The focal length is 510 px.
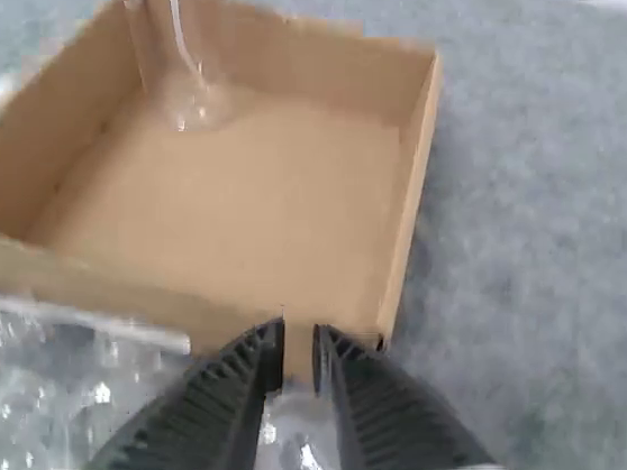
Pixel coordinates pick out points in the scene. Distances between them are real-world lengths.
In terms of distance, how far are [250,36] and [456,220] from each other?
5.51 inches

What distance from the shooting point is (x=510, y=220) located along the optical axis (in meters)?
0.226

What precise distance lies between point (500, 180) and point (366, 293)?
88 millimetres

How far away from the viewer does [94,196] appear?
239mm

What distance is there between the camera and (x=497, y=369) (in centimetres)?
18.9

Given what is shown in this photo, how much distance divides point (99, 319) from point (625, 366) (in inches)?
7.77

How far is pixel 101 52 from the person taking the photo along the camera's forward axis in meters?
0.246

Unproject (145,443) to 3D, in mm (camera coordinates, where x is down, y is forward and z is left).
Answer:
(35, 87, 28)

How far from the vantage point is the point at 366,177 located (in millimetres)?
254

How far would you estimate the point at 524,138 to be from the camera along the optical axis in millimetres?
255

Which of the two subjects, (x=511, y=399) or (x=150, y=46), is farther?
(x=150, y=46)

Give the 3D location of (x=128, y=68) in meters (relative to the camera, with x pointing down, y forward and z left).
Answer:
(-0.086, 0.268, 0.095)

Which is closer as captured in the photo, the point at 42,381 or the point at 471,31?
the point at 42,381

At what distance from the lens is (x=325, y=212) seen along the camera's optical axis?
0.239 m

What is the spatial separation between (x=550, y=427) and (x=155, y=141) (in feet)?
0.714

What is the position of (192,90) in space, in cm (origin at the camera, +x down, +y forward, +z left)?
(-7.8, 27.8, 6.5)

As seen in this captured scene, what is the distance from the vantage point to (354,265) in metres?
0.222

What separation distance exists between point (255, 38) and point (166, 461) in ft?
0.736

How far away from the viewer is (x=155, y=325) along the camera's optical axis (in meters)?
0.178

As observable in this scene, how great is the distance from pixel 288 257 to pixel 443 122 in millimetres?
110

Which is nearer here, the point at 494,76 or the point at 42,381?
the point at 42,381
